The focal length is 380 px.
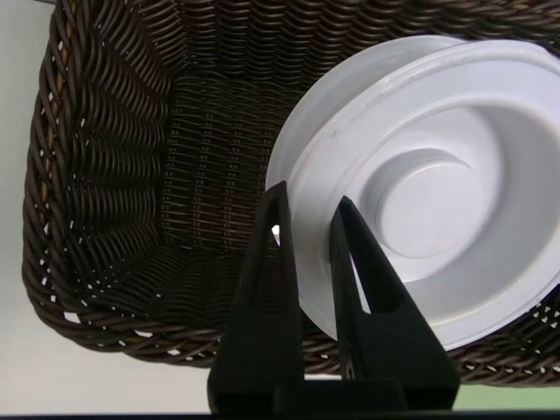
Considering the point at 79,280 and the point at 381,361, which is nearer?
the point at 381,361

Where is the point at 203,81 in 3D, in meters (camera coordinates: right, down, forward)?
(-0.053, -0.089, 0.262)

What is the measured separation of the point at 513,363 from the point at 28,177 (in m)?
0.241

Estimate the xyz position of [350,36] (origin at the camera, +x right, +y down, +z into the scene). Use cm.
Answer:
(4.1, -10.2, 22.2)

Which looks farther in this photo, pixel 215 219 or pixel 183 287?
pixel 215 219

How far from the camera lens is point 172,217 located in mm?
252

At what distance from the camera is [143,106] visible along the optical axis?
0.745ft

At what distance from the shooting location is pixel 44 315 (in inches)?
6.02

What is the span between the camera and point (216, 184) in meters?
0.258

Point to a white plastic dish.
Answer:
(446,187)

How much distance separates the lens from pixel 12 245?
0.244 metres

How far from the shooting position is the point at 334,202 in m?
0.136

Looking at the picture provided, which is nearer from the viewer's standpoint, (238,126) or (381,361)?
(381,361)

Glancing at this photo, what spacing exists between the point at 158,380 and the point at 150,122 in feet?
0.563

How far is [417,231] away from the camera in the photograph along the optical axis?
160 mm

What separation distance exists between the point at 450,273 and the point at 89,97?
0.190 metres

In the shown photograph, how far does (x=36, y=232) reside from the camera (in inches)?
6.07

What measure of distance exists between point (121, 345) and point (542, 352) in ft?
0.693
